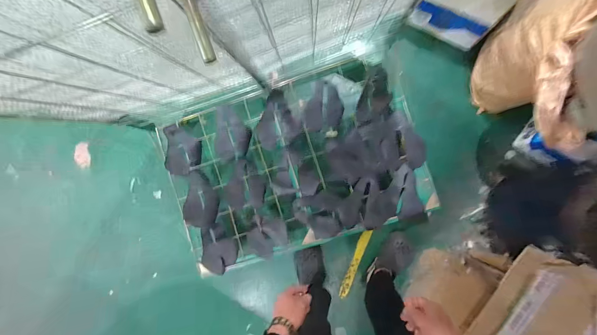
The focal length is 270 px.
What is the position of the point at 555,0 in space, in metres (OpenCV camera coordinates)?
(0.782, -0.509, 0.811)

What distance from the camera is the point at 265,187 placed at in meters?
1.130

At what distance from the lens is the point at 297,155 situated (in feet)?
3.529

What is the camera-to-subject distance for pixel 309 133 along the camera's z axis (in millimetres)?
1075

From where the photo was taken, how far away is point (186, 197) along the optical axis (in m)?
1.114

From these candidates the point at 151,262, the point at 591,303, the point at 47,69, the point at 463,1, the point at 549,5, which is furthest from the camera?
the point at 151,262

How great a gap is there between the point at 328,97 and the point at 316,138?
0.175 m

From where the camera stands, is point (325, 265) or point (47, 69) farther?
point (325, 265)

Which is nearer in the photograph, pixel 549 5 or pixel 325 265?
pixel 549 5

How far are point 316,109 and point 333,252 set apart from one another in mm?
644

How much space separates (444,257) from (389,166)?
513mm

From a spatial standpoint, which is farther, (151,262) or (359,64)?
(151,262)

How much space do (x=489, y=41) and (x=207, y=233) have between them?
136.8 cm

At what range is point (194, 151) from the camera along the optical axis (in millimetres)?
1125

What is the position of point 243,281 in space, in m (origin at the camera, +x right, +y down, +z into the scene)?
(-0.275, 0.578, 1.344)

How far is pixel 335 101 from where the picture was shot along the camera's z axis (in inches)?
42.71

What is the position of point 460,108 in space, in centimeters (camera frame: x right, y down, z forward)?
(72.2, -26.6, 119.0)

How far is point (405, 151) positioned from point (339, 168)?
26.1 centimetres

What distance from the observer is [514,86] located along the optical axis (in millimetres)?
946

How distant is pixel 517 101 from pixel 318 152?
74.5 cm

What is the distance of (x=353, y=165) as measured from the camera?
107.2 cm

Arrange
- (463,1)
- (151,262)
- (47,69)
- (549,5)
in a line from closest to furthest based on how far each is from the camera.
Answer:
(47,69) → (549,5) → (463,1) → (151,262)

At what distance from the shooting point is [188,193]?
3.663 feet
